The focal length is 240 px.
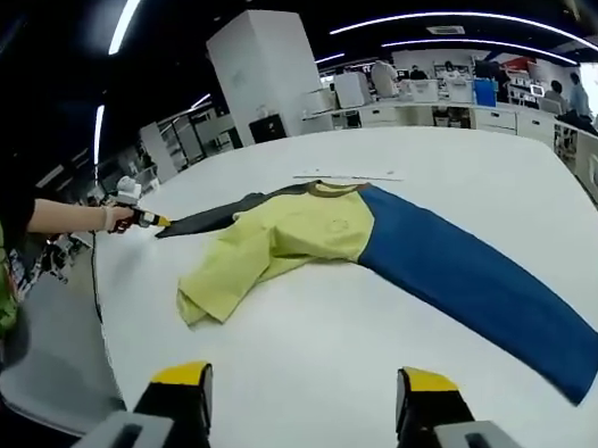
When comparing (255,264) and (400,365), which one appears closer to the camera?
(400,365)

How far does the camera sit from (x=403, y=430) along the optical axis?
0.189ft

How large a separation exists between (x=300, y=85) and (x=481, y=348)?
338.3cm

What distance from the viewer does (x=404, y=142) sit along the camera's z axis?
0.684 meters

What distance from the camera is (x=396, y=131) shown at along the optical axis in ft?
2.802

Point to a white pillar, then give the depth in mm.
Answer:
(263, 74), 2575 mm

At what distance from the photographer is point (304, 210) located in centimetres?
42.0

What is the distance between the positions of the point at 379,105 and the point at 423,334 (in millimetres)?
2411

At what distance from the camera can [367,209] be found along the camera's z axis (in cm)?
36.4

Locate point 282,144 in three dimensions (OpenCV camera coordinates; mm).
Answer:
(-83, -407, 1182)

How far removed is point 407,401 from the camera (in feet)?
0.213

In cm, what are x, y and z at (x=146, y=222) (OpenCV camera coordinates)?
(-41.3, -1.7, 55.7)

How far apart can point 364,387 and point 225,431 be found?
0.396 feet

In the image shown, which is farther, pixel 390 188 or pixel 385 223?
pixel 390 188

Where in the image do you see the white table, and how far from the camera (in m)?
(298,341), 0.202 m

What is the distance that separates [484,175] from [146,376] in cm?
65.5

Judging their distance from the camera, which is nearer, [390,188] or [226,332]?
[226,332]

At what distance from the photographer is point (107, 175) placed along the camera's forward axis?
4425 mm

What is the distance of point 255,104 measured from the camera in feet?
9.522
